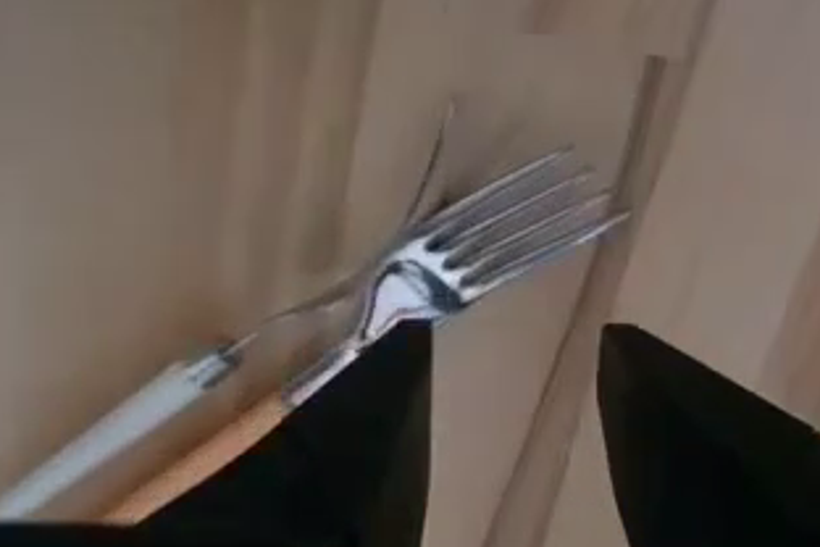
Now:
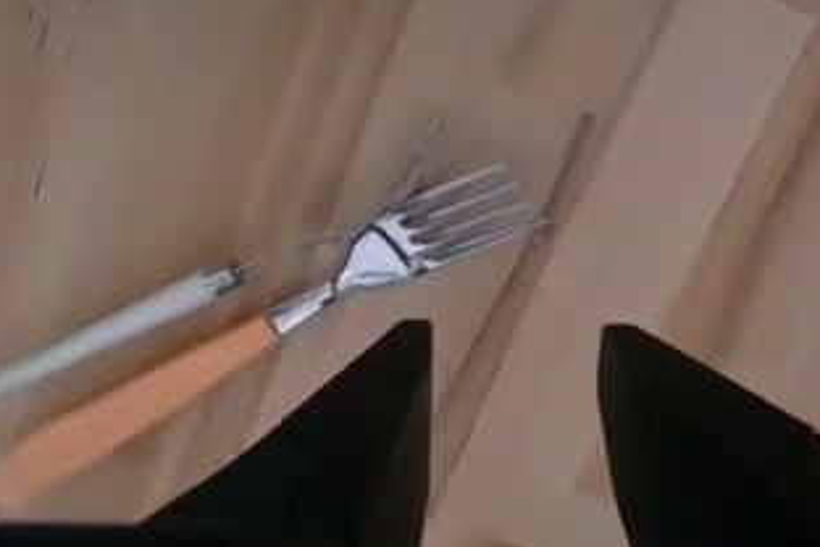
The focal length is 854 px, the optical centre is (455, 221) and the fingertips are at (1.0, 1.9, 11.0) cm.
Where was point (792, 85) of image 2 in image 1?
out of view
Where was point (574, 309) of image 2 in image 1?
[672, 313]
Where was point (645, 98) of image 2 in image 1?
[732, 22]
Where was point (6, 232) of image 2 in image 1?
out of view
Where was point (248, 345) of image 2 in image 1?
[259, 427]
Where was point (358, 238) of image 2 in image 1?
[377, 279]
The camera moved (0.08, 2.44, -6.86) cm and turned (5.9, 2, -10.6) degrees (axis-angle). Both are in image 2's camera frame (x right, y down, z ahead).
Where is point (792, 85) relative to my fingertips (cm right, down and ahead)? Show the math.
Same point in image 1: out of view, so can't triangulate
Estimated depth ≈ 25.6 cm
Right of the camera = (x - centre x) * depth / focal length = (792 - 455) * 25.6 / 854 = 10.1 cm
Down from the camera = (y - centre y) * depth / focal length = (85 - 221) * 25.6 / 854 = -4.1 cm
From the fingertips = (right, down, depth) - fingertips = (10.1, -4.1, 25.6) - (1.0, 1.9, 11.0) = (9.1, -6.0, 14.6) cm
Would closing now pinch that exact spot? no
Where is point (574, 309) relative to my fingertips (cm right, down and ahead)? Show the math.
Same point in image 1: (672, 313)
Lens distortion: small
With the camera's turn undone = (672, 313) rotated by (-5.9, -2, 10.6) degrees = (615, 438)
Disparity in y = 438 - 309 = 129 px
Pixels from centre = 438 - 221 = 217 px
Depth = (focal length * move down - pixels from centre * move ahead) / disparity = (854 * 2.44 - 217 * (-6.86)) / 129 = (2083.76 - (-1488.62)) / 129 = 3572.38 / 129 = 27.7 cm
Right of the camera = (x - centre x) * depth / focal length = (574 - 455) * 27.7 / 854 = 3.9 cm
Down from the camera = (y - centre y) * depth / focal length = (309 - 221) * 27.7 / 854 = 2.9 cm
From the fingertips = (right, down, depth) - fingertips = (3.9, 2.9, 27.7) - (1.0, 1.9, 11.0) = (2.9, 1.0, 16.7) cm
Would closing now pinch that exact spot? no
